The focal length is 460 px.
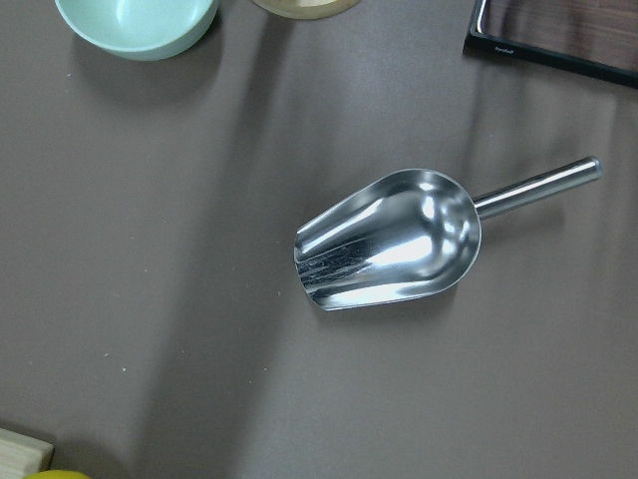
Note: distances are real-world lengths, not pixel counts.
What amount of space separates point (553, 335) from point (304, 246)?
217 millimetres

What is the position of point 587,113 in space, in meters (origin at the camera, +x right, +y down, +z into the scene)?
(0.230, -0.108, 0.396)

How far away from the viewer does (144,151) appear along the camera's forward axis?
1.320 feet

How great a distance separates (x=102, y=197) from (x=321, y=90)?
21.2cm

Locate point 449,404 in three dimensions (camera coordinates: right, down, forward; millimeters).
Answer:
(105, 136, 375)

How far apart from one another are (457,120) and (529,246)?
12.4cm

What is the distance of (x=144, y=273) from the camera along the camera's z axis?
0.392 metres

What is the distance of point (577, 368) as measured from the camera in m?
0.376

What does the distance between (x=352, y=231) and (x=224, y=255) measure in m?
0.112

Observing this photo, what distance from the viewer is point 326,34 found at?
40.9 cm

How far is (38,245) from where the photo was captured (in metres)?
0.396

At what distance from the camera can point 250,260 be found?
0.391 m

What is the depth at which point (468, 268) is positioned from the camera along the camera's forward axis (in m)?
0.341

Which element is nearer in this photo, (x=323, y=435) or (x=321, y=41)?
(x=323, y=435)

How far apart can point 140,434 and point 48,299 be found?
0.138 meters

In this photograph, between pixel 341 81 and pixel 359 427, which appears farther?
pixel 341 81

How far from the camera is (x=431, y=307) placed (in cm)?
38.4

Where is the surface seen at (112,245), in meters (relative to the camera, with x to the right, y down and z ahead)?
(-0.178, 0.007, 0.395)

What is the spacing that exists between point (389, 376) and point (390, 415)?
3.1cm

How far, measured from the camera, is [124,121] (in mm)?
405

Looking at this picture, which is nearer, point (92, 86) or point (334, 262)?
point (334, 262)
